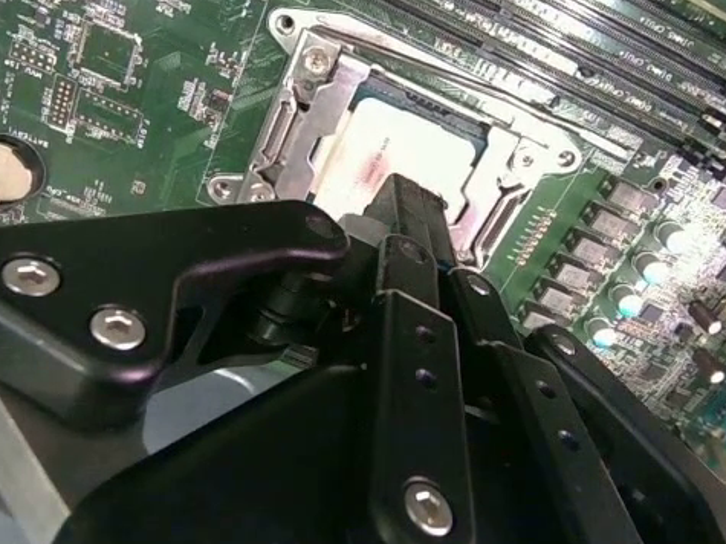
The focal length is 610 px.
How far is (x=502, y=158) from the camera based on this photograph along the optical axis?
184 millimetres

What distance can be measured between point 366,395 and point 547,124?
0.131 metres

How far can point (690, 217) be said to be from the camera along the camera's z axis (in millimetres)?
198

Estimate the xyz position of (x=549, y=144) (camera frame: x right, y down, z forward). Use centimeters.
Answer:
(5.8, -4.0, 18.6)

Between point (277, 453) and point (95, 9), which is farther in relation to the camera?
point (95, 9)

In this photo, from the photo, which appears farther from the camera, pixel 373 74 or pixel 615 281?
pixel 615 281

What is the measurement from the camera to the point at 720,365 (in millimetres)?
216

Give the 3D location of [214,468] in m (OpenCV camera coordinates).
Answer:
(-0.016, 0.021, 0.065)

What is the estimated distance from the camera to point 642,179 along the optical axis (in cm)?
19.2

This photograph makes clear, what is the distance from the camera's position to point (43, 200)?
203 mm

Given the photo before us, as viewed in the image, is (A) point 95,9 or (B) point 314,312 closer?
(B) point 314,312

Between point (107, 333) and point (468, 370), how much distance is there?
0.202ft

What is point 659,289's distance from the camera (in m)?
0.212

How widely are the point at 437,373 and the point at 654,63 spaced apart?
0.137 m

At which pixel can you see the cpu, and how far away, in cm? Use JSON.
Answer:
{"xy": [390, 156], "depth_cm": 18.3}

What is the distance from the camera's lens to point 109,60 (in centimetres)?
17.9

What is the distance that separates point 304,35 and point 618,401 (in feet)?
0.413

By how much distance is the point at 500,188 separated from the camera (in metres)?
0.189
